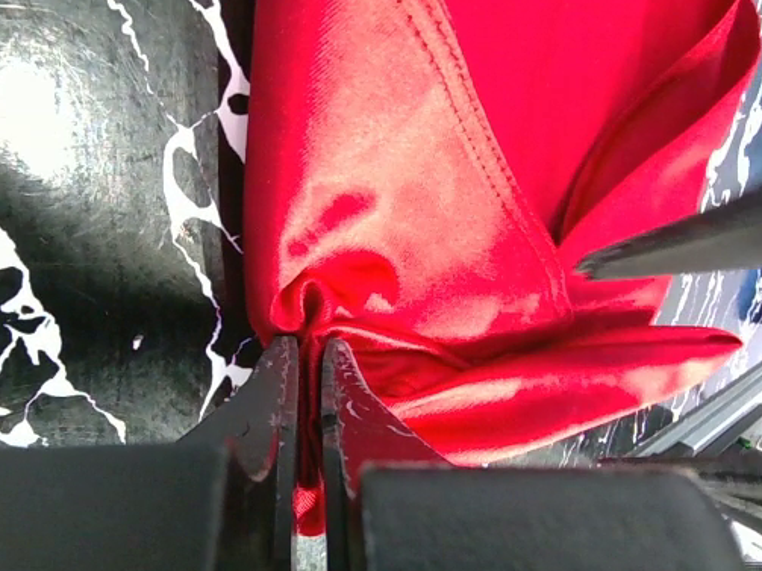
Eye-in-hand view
Q1. How far to the left or right of where the gripper is pointing is the cloth seen at (497, 91)?
A1. About 0.053 m right.

Q2. If I'm looking through this camera, how far away is the cloth seen at (497, 91)?
A2. I'd say 0.174 m.

